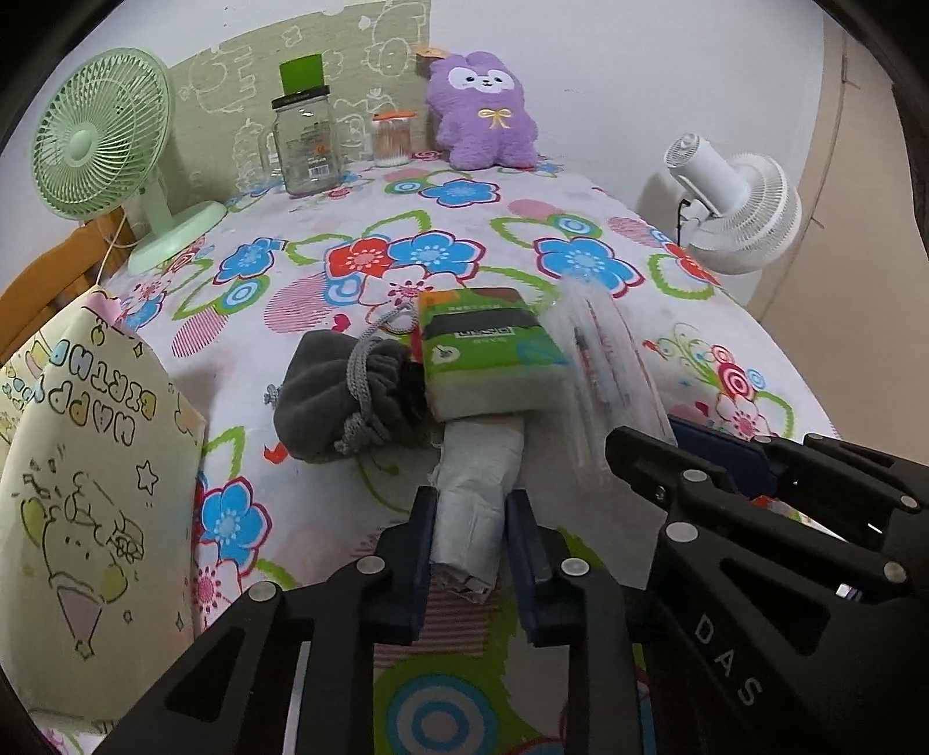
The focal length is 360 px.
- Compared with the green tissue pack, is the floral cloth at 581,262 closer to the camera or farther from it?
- Farther
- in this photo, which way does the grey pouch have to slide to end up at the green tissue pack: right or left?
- Right
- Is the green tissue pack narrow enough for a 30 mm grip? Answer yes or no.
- No
